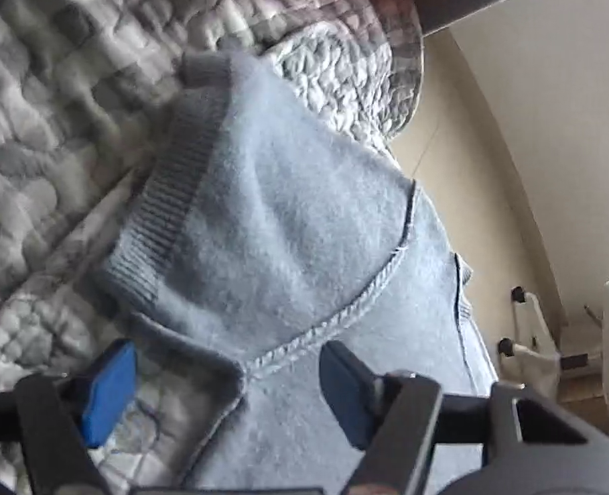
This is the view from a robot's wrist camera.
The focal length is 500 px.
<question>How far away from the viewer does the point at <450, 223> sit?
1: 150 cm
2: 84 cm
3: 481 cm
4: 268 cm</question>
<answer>1: 150 cm</answer>
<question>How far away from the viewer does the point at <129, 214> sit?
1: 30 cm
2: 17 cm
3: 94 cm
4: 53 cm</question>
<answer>2: 17 cm</answer>
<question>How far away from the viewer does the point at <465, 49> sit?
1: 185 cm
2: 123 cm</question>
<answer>1: 185 cm</answer>
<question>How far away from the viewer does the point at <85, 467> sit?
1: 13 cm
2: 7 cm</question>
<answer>2: 7 cm</answer>
